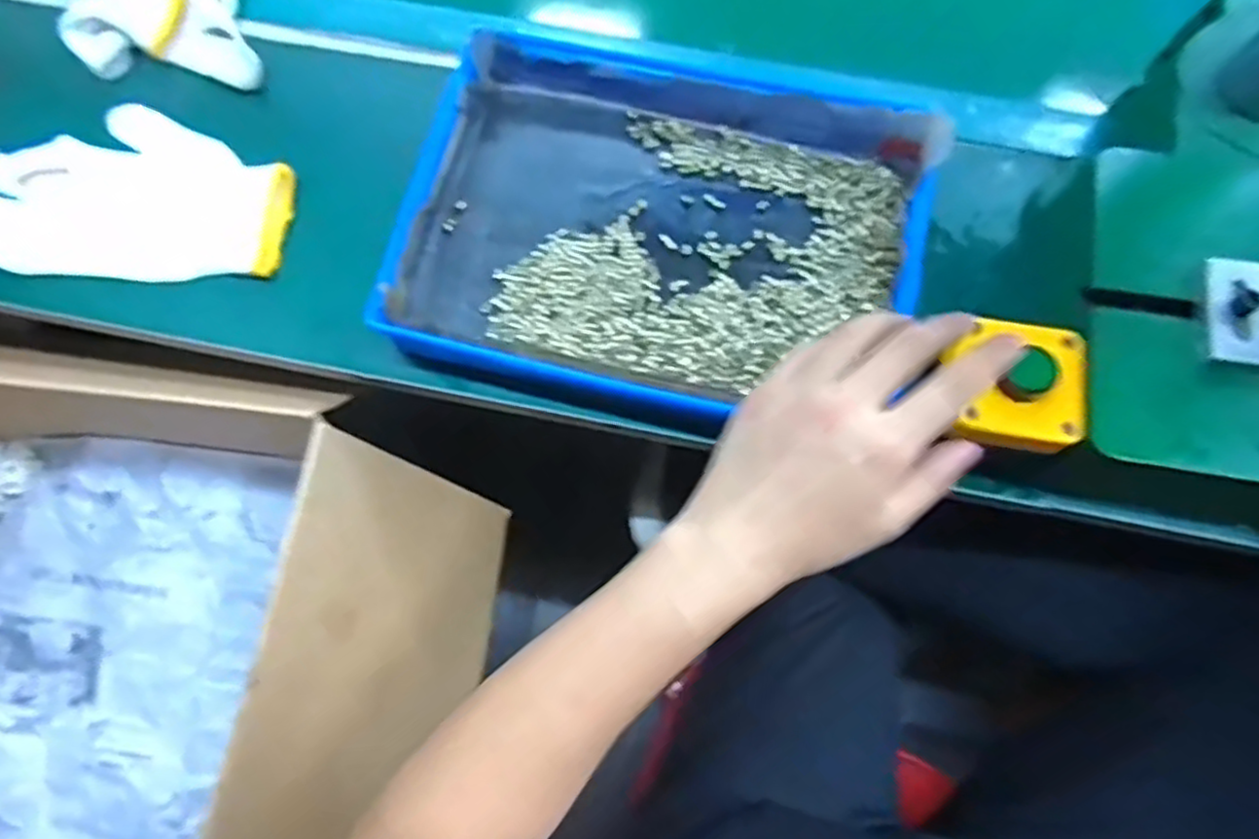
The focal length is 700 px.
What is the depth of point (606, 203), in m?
0.443
